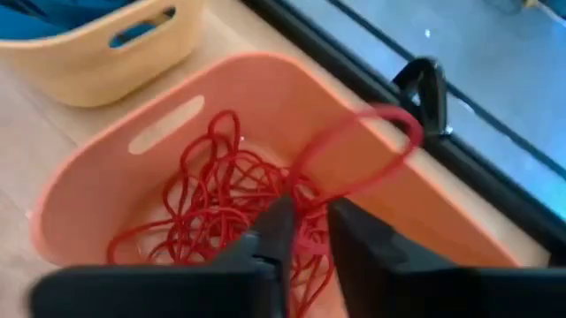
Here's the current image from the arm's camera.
Q: Should the end effector go left or right so it's aligned with the yellow basket at (85, 71)?
A: left
Q: Quick sanity check: is the orange basket at (104, 186) closer than 50 mm to the end effector tips? Answer yes or no.
A: No.
Q: What distance separates the yellow basket at (85, 71) from the camera? Use millimetres. Leave out the unit.
A: 163
